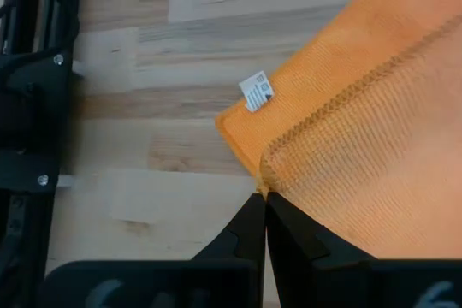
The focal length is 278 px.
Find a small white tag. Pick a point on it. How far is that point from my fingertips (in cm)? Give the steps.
Where the fingertips would meet: at (263, 205), depth ~ 11.0 cm
Small white tag: at (257, 92), depth ~ 21.4 cm
Forward = object depth - fingertip depth = 21.4 - 11.0 = 10.4 cm
Right of the fingertips ~ 0.5 cm
Down from the fingertips ~ -6.9 cm
Distance = sqrt(forward**2 + right**2 + down**2) = sqrt(10.4**2 + 0.5**2 + (-6.9)**2) = 12.5 cm
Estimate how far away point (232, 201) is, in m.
0.21
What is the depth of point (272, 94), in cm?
21.1
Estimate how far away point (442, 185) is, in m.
0.17
